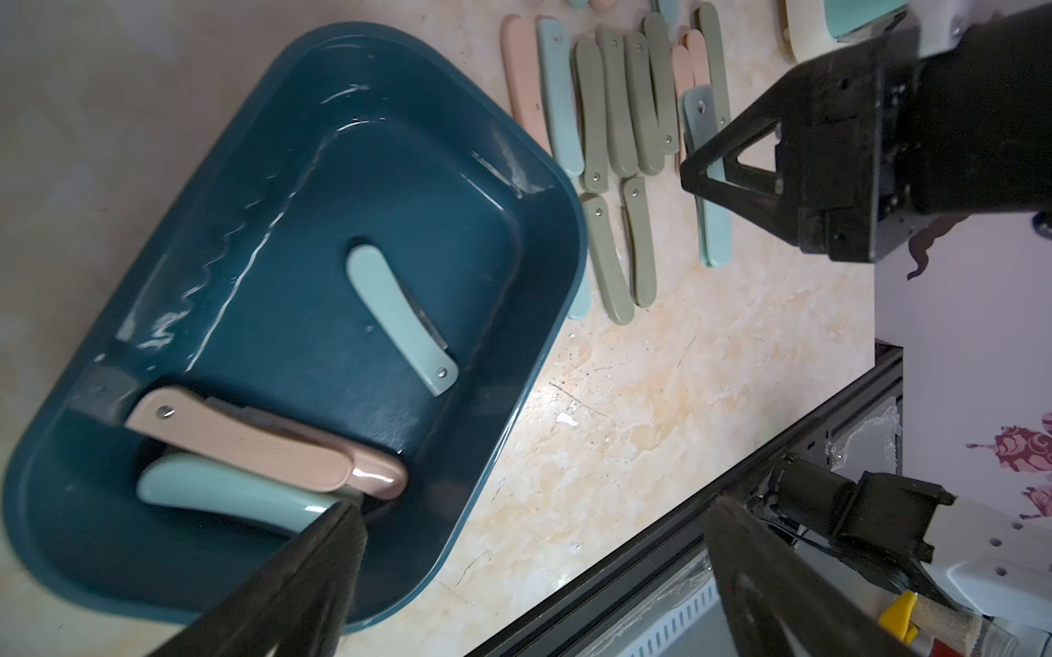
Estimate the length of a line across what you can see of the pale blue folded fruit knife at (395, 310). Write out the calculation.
True size ≈ 9.7 cm
Edge pixels: (352, 248), (449, 388)
Apparent size = √((449 - 352)² + (388 - 248)²) = 170 px
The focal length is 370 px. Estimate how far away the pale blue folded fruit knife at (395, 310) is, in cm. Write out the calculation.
Distance = focal length × true size / apparent size = 370 × 9.7 / 170 = 21.1 cm
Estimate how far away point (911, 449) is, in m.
0.597
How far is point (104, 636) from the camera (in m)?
0.183
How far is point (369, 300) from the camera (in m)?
0.210
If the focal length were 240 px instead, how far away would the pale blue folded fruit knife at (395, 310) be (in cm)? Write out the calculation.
Distance = focal length × true size / apparent size = 240 × 9.7 / 170 = 13.7 cm
